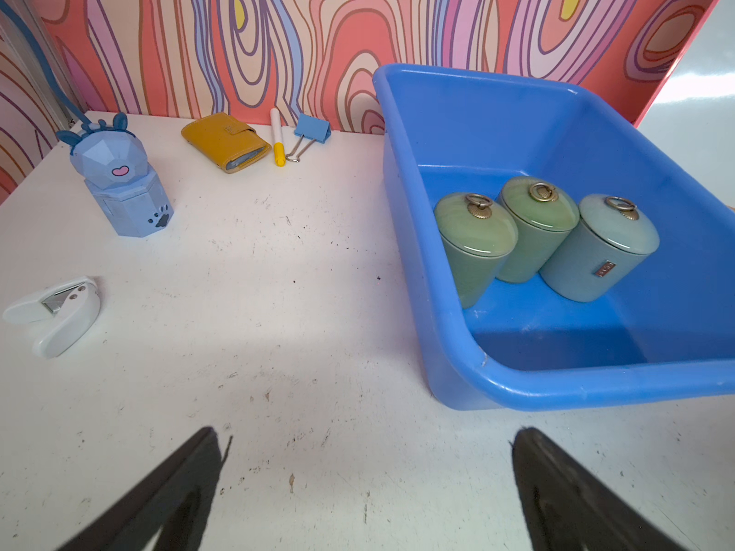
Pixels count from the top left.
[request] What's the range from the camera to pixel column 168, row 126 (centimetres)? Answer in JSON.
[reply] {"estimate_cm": 46.0}
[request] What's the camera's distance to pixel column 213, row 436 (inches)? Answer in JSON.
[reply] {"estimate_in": 3.7}
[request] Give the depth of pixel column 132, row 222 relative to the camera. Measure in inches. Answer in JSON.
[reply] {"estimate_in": 12.4}
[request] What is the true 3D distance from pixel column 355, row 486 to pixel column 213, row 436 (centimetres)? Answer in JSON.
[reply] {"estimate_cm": 17.1}
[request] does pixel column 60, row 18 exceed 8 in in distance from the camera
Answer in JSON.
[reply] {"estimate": true}
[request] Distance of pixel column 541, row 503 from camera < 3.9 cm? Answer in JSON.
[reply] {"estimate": false}
